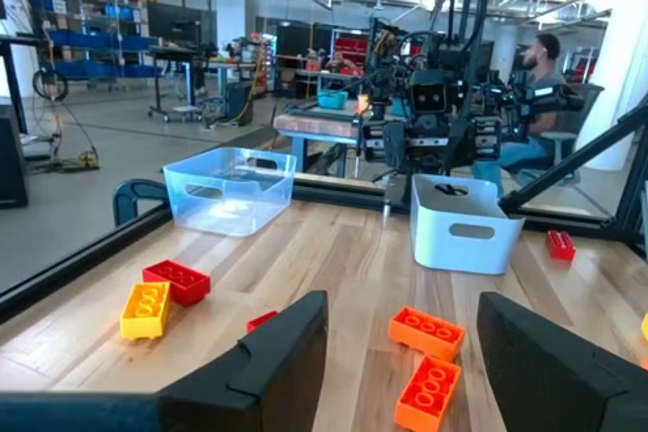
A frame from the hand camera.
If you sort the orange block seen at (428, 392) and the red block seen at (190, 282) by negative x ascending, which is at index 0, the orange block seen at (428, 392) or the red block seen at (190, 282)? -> the orange block
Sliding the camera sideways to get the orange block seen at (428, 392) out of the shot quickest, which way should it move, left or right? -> left
